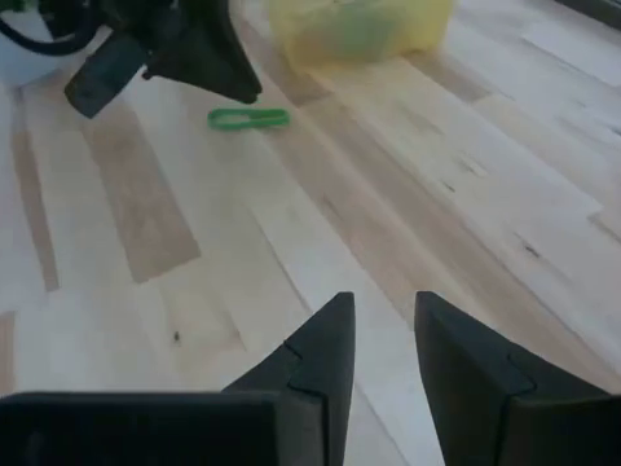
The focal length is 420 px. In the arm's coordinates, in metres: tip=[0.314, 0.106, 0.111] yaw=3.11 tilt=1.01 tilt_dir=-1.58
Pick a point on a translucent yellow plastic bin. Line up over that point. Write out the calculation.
Translucent yellow plastic bin: pixel (331, 31)
Spot straight below the gripper: (373, 430)
Offset right in the image: about -0.028 m
Offset up in the image: about 0.343 m
Image right, in the arm's axes = (cos(yaw), sin(yaw)) = (cos(3.11), sin(3.11)) = (-1.000, 0.032)
Image up, in the arm's axes = (-sin(yaw), cos(yaw)) = (-0.032, -1.000)
Move = offset right * image right + offset up * image up = -0.028 * (-1.000, 0.032) + 0.343 * (-0.032, -1.000) = (0.017, -0.344) m
Goal = tip + move = (0.314, 0.106) + (0.017, -0.344) = (0.331, -0.238) m
Length of the move = sqrt(0.017^2 + (-0.344)^2) = 0.344 m
Lined up before moving (within 0.02 m)? 0.344 >= 0.02, so no
